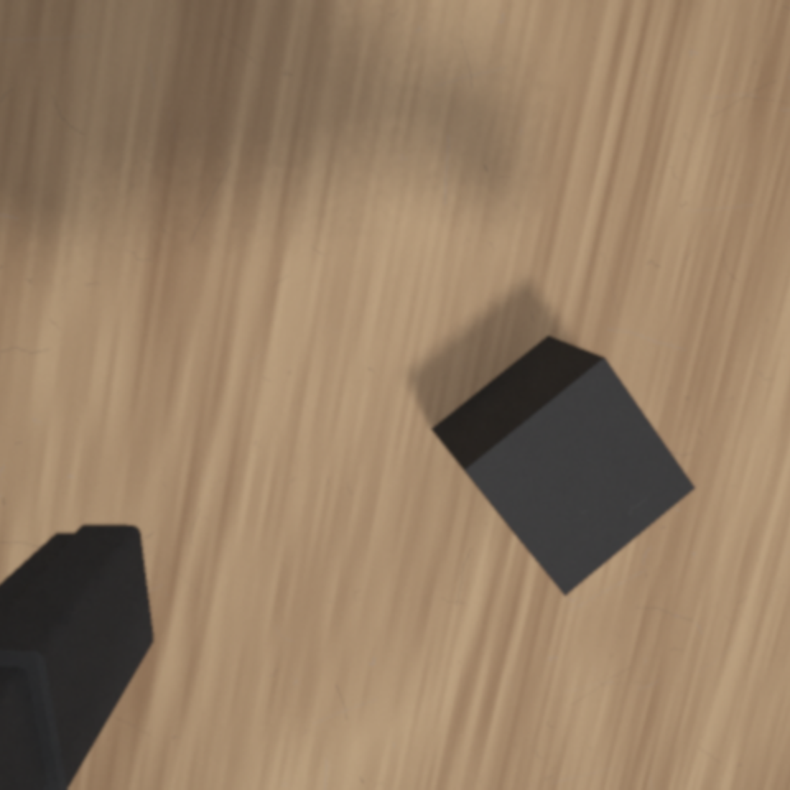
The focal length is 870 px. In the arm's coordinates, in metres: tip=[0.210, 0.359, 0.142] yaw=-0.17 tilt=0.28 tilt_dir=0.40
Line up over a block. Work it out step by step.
Block: pixel (565, 458)
Going straight down, the gripper lands at: (390, 391)
Error right in the image ≈ 0.037 m
Error up in the image ≈ -0.010 m
Image right, in the arm's axes = (cos(yaw), sin(yaw)) = (cos(-0.17), sin(-0.17)) = (0.986, -0.169)
Image up, in the arm's axes = (-sin(yaw), cos(yaw)) = (0.169, 0.986)
Move = error right · image right + error up · image up = 0.037 · (0.986, -0.169) + (-0.010) · (0.169, 0.986) = (0.035, -0.016) m
Target = tip + move = (0.210, 0.359) + (0.035, -0.016) = (0.245, 0.343) m
Distance to move = √(0.035² + (-0.016)²) = 0.038 m
Lined up before moving (within 0.02 m)? 0.038 ≥ 0.02, so no
